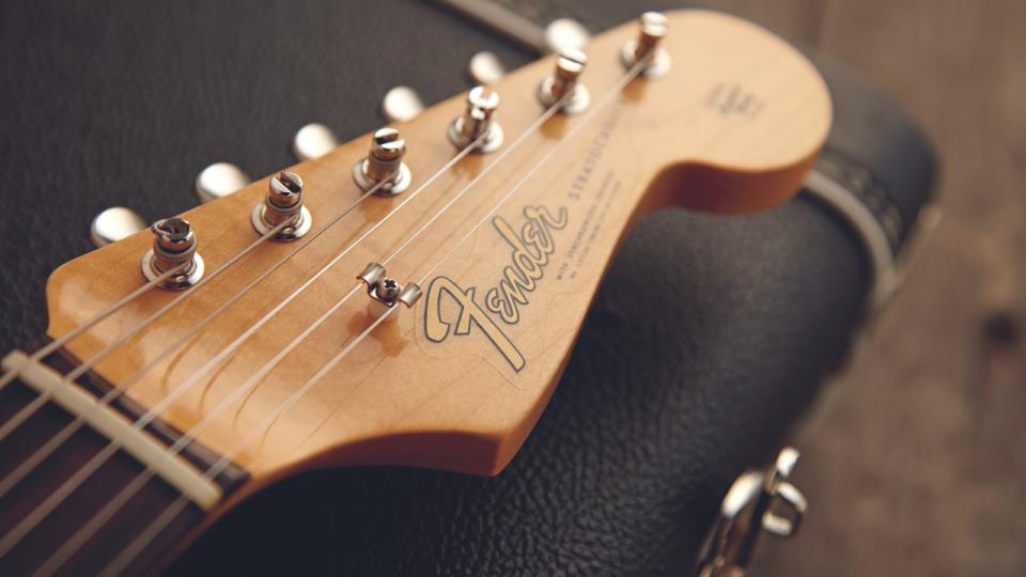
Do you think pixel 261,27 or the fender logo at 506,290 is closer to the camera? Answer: The fender logo at 506,290, I think.
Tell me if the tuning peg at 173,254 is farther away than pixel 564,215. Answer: No.
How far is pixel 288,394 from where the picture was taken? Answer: Roughly 23.3 cm from the viewpoint.
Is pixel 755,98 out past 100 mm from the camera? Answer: Yes.
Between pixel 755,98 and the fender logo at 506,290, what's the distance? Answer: I get 8.0 cm.
